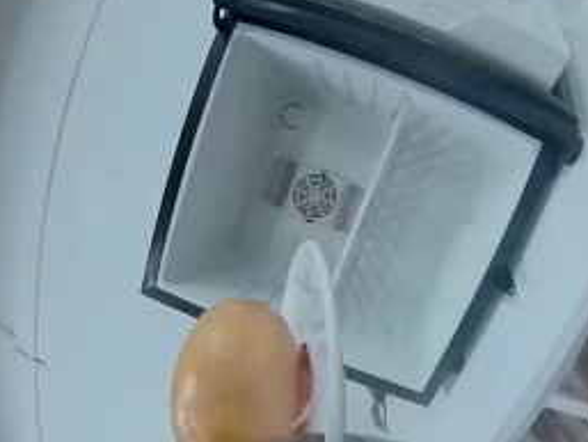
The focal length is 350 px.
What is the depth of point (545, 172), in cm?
40.0
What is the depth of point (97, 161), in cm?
110.0
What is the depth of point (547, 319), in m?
0.338
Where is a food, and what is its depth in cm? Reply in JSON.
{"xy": [243, 376], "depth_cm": 13.7}
